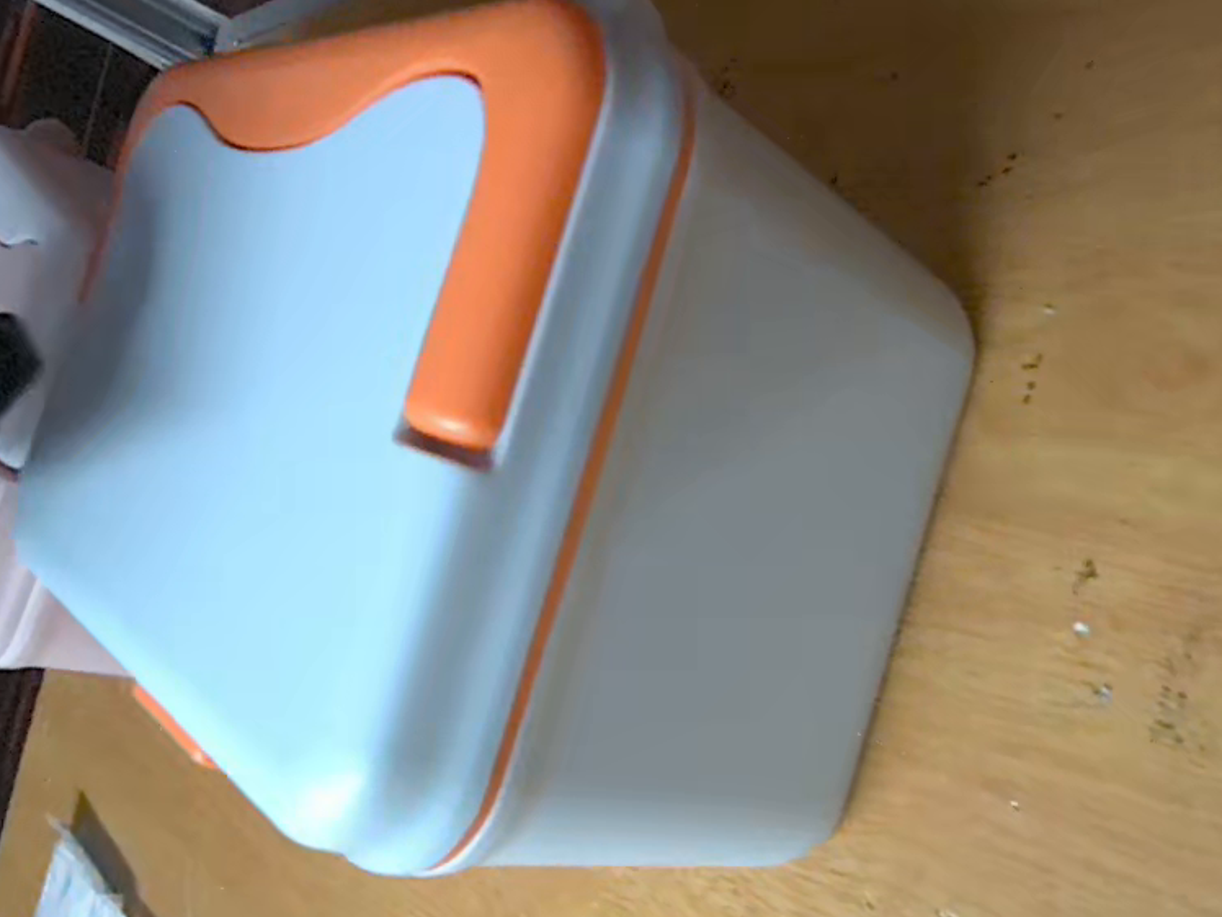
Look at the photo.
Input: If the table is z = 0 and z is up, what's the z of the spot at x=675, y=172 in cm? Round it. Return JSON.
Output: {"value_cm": 13}
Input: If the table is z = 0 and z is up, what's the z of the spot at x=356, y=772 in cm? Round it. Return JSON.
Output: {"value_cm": 15}
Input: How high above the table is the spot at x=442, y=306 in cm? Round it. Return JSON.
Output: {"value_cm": 16}
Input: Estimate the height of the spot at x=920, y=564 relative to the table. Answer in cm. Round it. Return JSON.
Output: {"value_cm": 0}
